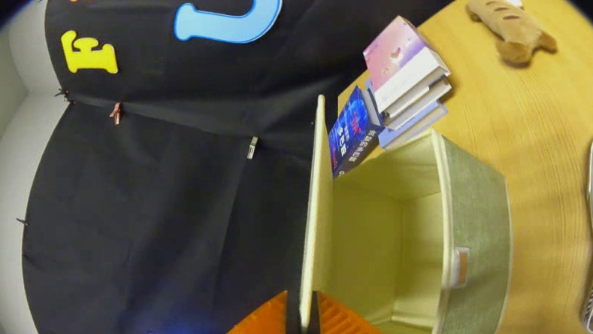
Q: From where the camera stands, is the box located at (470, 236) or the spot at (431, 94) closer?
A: It's the box located at (470, 236).
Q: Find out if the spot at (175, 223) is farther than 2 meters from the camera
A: nope
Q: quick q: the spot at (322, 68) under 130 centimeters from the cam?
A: yep
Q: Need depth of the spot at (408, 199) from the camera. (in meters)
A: I'd say 0.399 meters.
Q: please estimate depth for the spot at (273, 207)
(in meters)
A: Close to 0.978 meters.
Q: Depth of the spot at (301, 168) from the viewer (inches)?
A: 42.8 inches.
